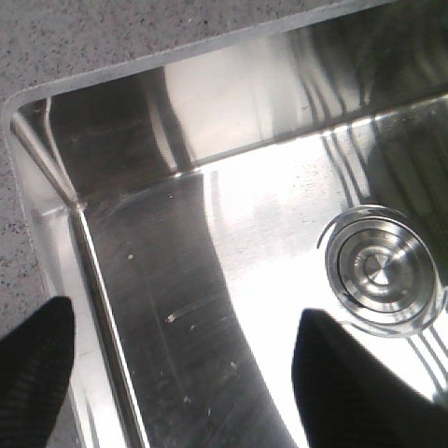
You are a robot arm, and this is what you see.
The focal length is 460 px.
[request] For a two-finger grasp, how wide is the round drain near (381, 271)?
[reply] 108 mm
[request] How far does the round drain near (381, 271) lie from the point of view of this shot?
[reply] 460 mm
